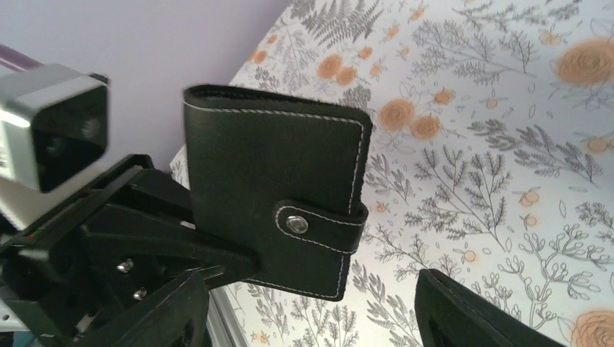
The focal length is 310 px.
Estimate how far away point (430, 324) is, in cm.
8.7
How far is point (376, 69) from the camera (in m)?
0.399
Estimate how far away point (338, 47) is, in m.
0.455
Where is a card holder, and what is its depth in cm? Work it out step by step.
Position in the image: (268, 181)
Endpoints: (189, 175), (366, 209)
Size in the image = sqrt((366 - 189)^2 + (209 - 175)^2) = 180 px
Real size ≈ 7.9 cm
Depth = focal length * real size / size in the image = 310 * 7.9 / 180 = 13.6 cm
